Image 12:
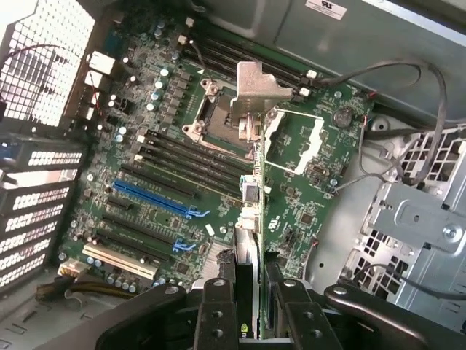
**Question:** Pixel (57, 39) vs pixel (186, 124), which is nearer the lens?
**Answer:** Pixel (57, 39), I think.

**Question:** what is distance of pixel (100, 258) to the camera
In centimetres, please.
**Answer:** Its depth is about 32.3 centimetres.

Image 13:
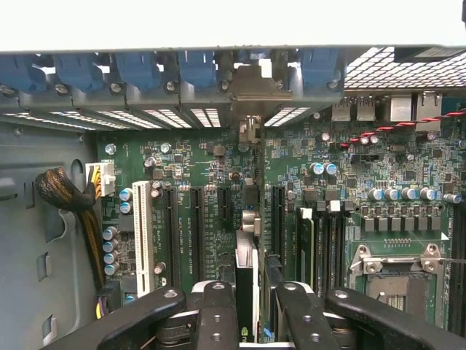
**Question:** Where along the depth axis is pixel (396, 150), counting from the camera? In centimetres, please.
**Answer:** That's 21.7 centimetres.

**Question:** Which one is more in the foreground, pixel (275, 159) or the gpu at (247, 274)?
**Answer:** the gpu at (247, 274)

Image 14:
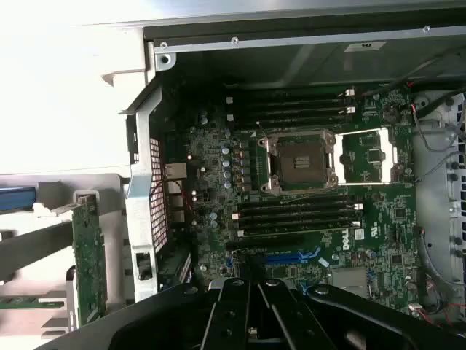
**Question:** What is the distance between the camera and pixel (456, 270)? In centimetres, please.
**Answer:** Around 37.0 centimetres.

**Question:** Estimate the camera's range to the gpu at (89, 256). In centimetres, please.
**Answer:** Roughly 31.2 centimetres.

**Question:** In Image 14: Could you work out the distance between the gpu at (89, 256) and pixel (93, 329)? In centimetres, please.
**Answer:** Roughly 26.4 centimetres.

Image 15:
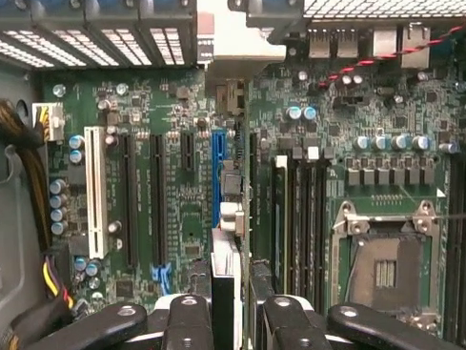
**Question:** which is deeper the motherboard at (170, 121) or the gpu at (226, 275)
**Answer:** I think the motherboard.

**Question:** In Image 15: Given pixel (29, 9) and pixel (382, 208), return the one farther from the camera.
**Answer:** Pixel (382, 208) is further.

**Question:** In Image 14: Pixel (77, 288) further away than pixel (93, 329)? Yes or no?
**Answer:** yes

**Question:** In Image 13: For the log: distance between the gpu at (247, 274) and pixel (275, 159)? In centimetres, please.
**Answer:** Around 10.9 centimetres, point to point.

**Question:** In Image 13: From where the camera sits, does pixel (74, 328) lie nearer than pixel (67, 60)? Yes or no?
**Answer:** no

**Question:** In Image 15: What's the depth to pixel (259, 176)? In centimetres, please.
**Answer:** Its depth is about 25.6 centimetres.

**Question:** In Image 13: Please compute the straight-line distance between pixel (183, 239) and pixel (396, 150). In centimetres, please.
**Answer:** About 17.6 centimetres, straight-line.

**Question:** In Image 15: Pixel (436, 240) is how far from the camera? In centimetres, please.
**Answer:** The camera is 27.1 centimetres from pixel (436, 240).

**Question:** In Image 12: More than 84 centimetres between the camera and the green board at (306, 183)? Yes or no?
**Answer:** no

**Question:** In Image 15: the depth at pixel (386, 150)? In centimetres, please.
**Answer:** It's 26.2 centimetres away.

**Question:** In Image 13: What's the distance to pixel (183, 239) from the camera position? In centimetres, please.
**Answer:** 22.1 centimetres, roughly.

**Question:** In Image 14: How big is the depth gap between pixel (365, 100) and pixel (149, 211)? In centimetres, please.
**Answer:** My estimate is 15.0 centimetres.

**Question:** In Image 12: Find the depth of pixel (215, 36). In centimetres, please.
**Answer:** I'd say 32.0 centimetres.

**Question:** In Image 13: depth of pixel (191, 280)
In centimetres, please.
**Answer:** That's 22.4 centimetres.

